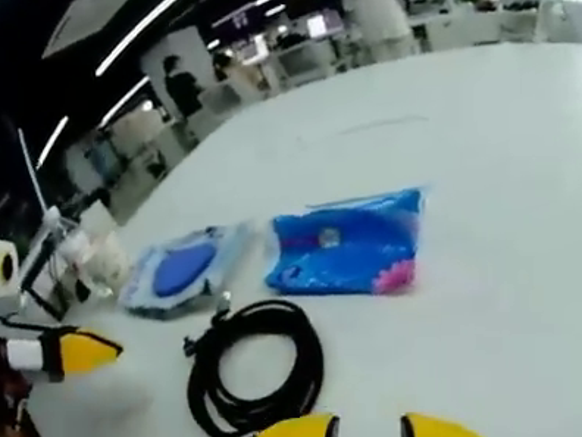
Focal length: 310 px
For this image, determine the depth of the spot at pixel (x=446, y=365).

13.7 cm

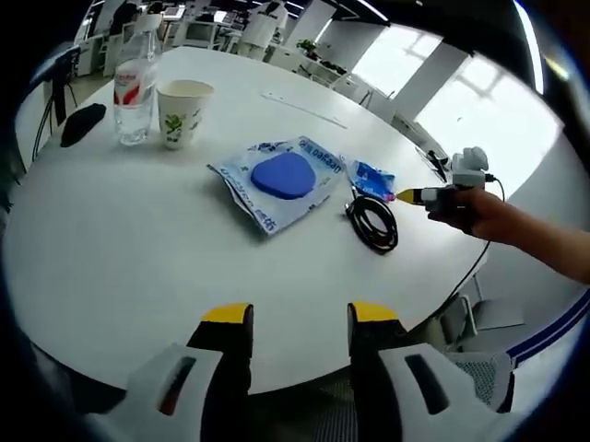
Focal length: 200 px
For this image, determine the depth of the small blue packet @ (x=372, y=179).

39.2 cm

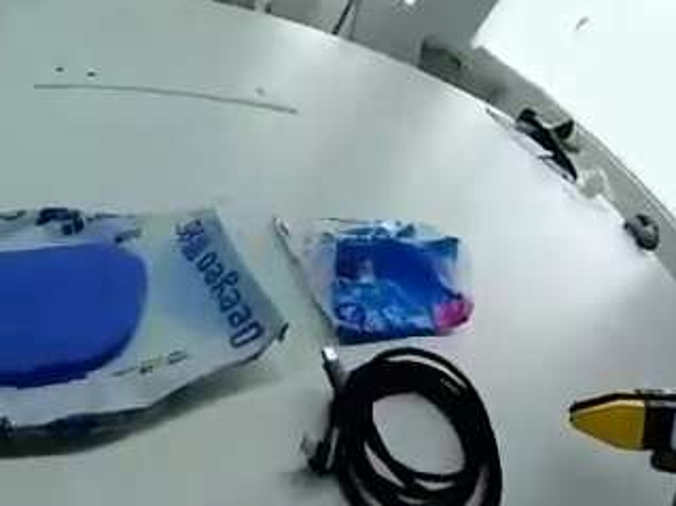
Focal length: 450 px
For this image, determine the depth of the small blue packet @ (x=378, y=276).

30.0 cm

